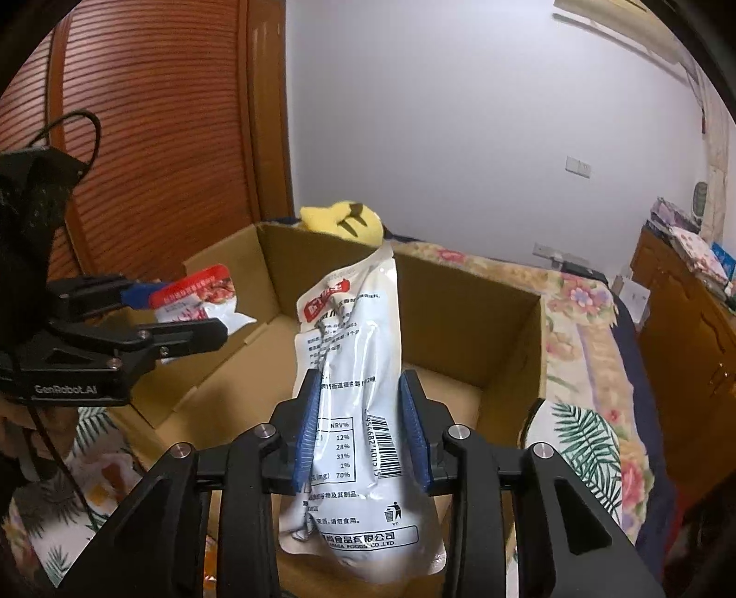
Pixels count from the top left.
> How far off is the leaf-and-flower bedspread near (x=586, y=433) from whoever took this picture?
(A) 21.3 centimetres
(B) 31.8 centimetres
A
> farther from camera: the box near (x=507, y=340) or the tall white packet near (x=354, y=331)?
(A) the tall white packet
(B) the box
B
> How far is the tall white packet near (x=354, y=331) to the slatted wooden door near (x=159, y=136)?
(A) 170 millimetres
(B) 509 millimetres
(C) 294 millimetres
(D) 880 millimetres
D
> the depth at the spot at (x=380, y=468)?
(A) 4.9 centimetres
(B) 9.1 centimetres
B
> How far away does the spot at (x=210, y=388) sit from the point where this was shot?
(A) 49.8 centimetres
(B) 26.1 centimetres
B
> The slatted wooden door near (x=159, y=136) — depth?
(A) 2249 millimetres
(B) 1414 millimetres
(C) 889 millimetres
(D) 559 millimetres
D
